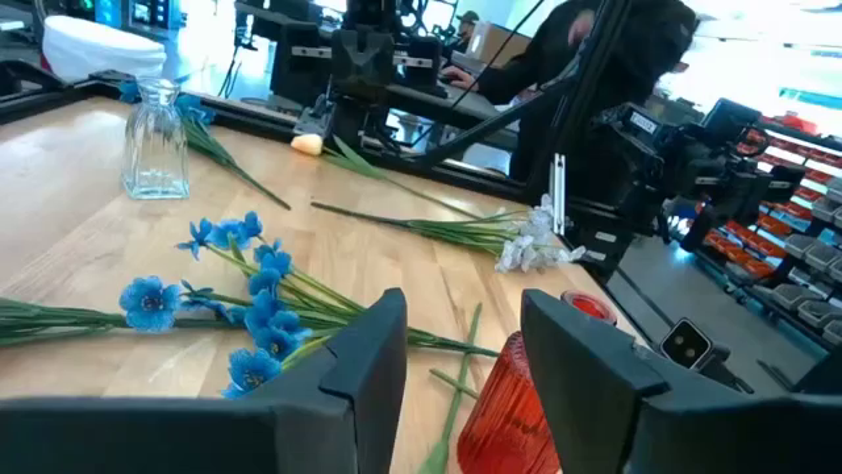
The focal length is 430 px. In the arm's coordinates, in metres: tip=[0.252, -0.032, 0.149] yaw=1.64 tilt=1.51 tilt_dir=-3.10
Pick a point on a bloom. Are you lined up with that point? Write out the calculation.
Bloom: at (148, 300)
Spot straight below the gripper: below the image
Error right in the image: about -0.155 m
Error up in the image: about 0.139 m
Image right, in the arm's axes = (cos(yaw), sin(yaw)) = (cos(1.64), sin(1.64)) = (-0.069, 0.998)
Image up, in the arm's axes = (-sin(yaw), cos(yaw)) = (-0.998, -0.069)
Move = error right * image right + error up * image up = -0.155 * (-0.069, 0.998) + 0.139 * (-0.998, -0.069) = (-0.128, -0.164) m
Goal = tip + move = (0.252, -0.032) + (-0.128, -0.164) = (0.124, -0.196) m
Length of the move = sqrt((-0.128)^2 + (-0.164)^2) = 0.208 m
Lined up (within 0.02 m)? 0.208 >= 0.02, so no
